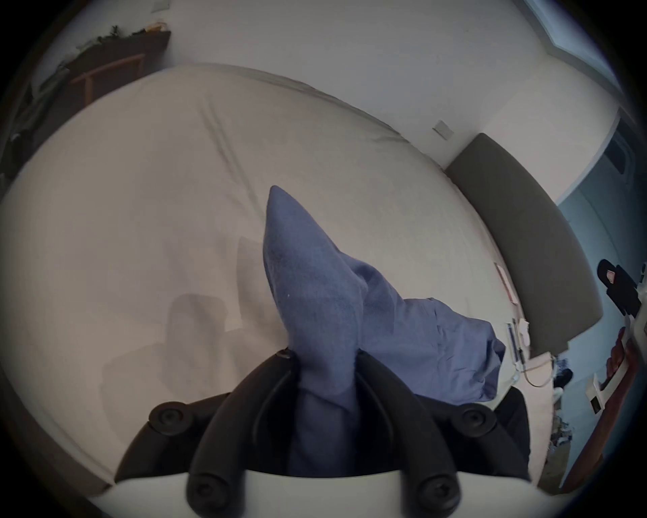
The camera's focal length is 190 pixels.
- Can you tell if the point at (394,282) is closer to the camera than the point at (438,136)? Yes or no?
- Yes.
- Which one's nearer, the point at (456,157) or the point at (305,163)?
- The point at (305,163).
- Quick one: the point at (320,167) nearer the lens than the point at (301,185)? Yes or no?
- No.
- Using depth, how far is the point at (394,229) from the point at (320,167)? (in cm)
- 18 centimeters.
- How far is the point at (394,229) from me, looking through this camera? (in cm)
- 33 centimeters.
